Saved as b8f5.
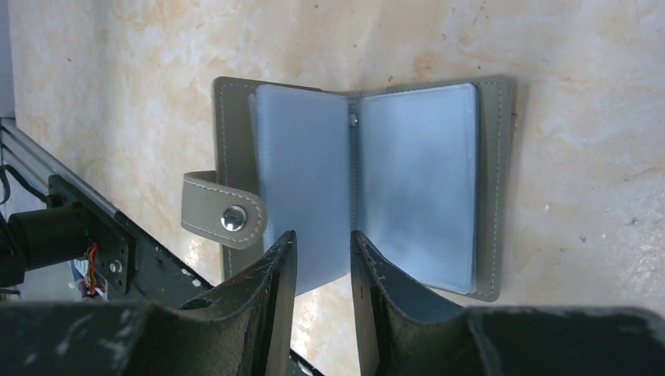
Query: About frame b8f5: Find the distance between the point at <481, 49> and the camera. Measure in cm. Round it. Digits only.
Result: 15
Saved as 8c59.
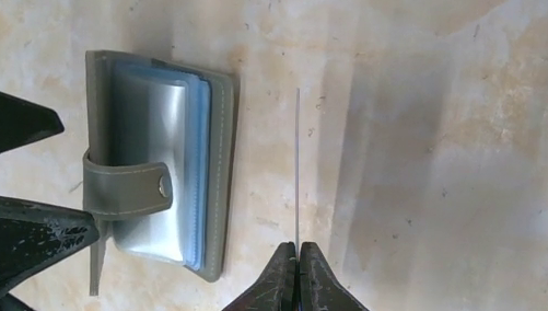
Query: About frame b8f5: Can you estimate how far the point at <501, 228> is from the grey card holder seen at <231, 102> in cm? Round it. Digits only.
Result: 13
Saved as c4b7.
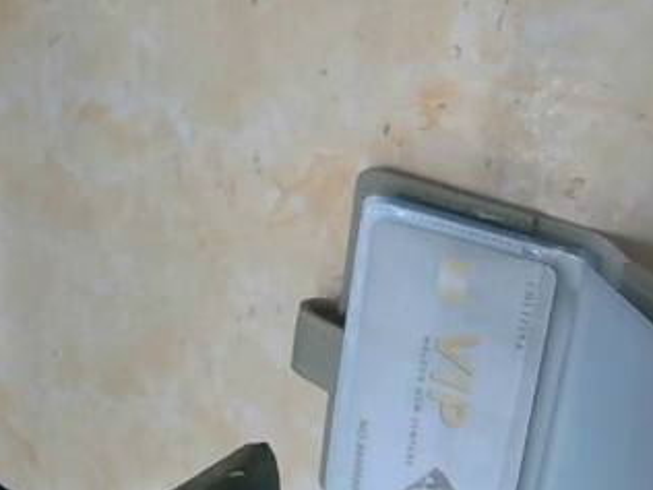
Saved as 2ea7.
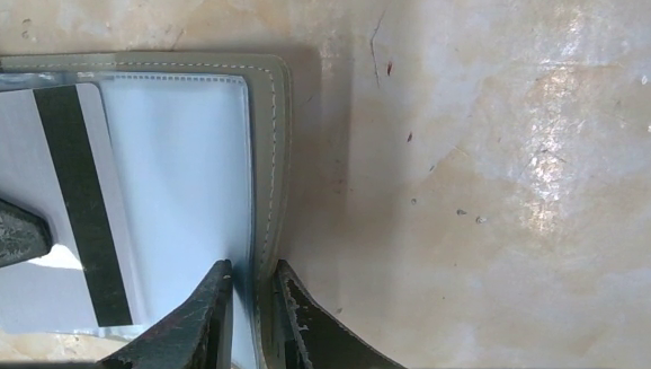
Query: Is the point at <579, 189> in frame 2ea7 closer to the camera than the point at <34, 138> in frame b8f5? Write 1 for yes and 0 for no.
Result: 1
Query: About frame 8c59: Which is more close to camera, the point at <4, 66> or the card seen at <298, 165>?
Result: card seen at <298, 165>
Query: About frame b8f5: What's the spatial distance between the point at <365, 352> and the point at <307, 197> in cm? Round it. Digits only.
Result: 8
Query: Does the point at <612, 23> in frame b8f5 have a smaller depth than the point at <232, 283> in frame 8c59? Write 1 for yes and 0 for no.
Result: 1
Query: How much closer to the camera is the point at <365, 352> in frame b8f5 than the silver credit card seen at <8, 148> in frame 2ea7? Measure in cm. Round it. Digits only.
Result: 4
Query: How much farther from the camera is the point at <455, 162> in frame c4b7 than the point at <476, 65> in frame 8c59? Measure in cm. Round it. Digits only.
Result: 9
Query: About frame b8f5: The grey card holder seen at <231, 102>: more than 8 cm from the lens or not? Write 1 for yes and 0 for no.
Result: 1
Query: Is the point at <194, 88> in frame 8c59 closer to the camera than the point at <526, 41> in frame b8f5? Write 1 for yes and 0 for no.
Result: 0
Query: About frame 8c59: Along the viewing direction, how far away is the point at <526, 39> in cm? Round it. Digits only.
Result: 15
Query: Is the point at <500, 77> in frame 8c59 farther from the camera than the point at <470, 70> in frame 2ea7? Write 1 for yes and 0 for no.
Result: 1
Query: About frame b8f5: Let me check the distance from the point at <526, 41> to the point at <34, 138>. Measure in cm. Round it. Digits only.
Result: 60
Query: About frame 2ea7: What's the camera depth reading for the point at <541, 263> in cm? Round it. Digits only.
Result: 14
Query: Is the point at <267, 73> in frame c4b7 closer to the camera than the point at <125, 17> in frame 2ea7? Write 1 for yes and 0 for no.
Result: 0
